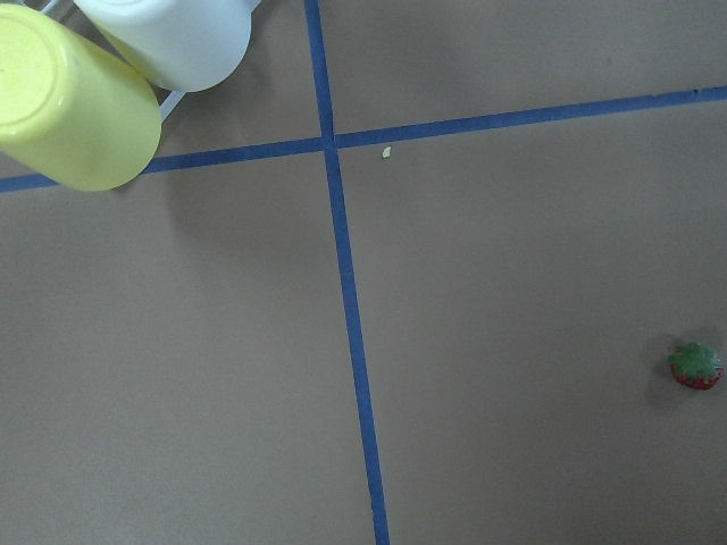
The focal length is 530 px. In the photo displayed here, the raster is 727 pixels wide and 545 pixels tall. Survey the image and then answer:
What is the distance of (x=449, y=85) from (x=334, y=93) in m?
0.081

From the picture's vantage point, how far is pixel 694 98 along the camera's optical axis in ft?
1.231

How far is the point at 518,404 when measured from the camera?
37.6 centimetres

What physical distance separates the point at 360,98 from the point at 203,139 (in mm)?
113

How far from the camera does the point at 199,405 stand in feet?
1.213

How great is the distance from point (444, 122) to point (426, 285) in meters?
0.116

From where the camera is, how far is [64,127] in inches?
8.67

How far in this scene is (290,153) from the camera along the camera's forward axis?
1.209 ft

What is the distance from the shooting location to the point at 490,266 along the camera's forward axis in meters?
0.374

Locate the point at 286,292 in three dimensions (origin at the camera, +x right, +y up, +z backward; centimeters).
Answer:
(-5.4, -1.2, -37.0)

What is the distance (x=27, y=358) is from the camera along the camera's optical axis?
1.199 feet

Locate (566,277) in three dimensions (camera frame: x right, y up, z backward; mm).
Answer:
(143, -1, -375)

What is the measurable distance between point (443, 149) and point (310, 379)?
18.7 centimetres

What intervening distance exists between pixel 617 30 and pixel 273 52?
0.798 feet

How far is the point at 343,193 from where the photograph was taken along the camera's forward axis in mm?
370

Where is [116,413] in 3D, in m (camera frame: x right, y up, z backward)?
(-0.173, -0.097, -0.368)

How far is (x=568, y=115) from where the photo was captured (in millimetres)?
373

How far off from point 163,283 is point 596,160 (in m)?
0.317
